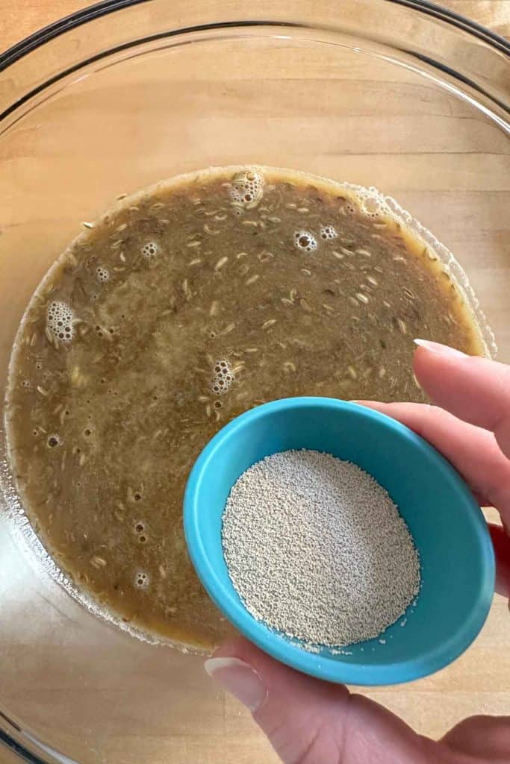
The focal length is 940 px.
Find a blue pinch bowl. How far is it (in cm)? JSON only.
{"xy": [416, 503], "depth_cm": 22.5}
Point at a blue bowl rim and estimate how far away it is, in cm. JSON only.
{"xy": [293, 648], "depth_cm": 20.0}
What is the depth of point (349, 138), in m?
0.301
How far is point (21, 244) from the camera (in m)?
0.294
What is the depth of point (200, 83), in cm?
29.4
